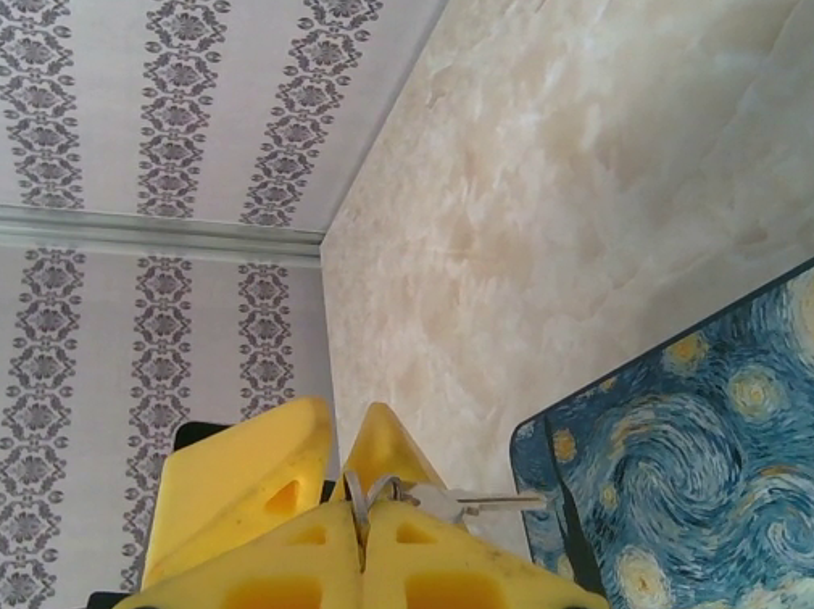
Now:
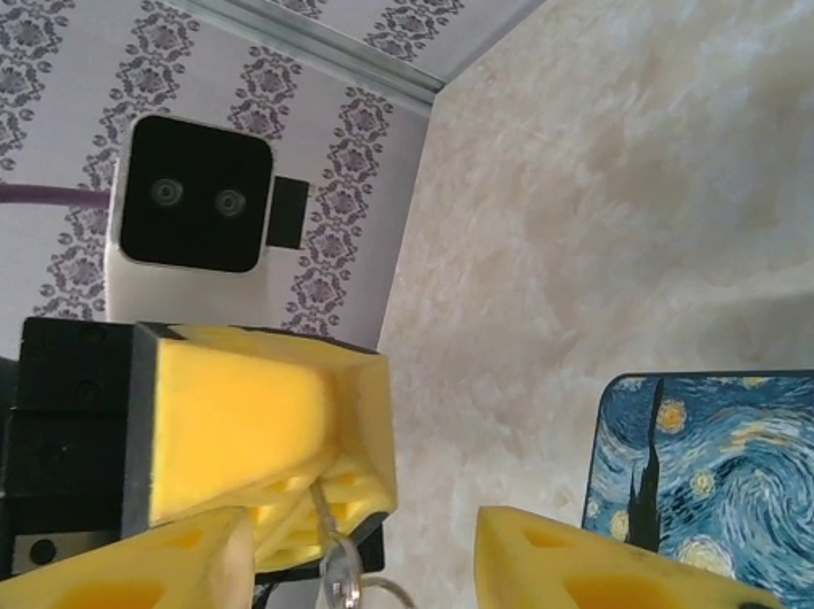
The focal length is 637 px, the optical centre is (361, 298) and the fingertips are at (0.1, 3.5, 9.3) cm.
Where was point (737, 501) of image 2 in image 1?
[638, 500]
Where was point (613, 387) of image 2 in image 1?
[514, 441]
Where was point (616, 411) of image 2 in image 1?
[524, 462]
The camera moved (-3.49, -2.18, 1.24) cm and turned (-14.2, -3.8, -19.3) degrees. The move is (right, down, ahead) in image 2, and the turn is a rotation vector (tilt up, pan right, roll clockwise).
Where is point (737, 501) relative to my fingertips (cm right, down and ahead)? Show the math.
In image 1: (638, 500)
Lens distortion: small
With the camera's turn undone = (638, 500) rotated by (14.2, 3.8, 19.3) degrees = (615, 424)
Shift in x = 615 - 737 = -122 px
Pixels from centre = 615 - 361 = 254 px
Depth = (focal length * move right - pixels from centre * move ahead) / shift = (637 * (-3.49) - 254 * 1.24) / (-122) = (-2223.13 - 314.96) / (-122) = -2538.09 / (-122) = 20.8 cm
Right of the camera: about 12.5 cm
Down from the camera: about 6.7 cm
Offset = (right, down, depth) - fingertips = (12.5, 6.7, 20.8) - (0.1, 3.5, 9.3) = (12.4, 3.2, 11.5) cm
If I closed now, would that point be between the fingertips? no
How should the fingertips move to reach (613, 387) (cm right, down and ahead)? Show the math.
In image 1: (514, 441)
Lens distortion: small
With the camera's turn undone = (514, 441) rotated by (14.2, 3.8, 19.3) degrees = (524, 333)
Shift in x = 524 - 613 = -89 px
Pixels from centre = 524 - 361 = 163 px
Depth = (focal length * move right - pixels from centre * move ahead) / shift = (637 * (-3.49) - 163 * 1.24) / (-89) = (-2223.13 - 202.12) / (-89) = -2425.25 / (-89) = 27.2 cm
Right of the camera = (x - centre x) * depth / focal length = (613 - 361) * 27.2 / 637 = 10.8 cm
Down from the camera = (y - centre y) * depth / focal length = (387 - 298) * 27.2 / 637 = 3.8 cm
Offset = (right, down, depth) - fingertips = (10.8, 3.8, 27.2) - (0.1, 3.5, 9.3) = (10.7, 0.3, 17.9) cm
If I closed now, would that point be between the fingertips? no
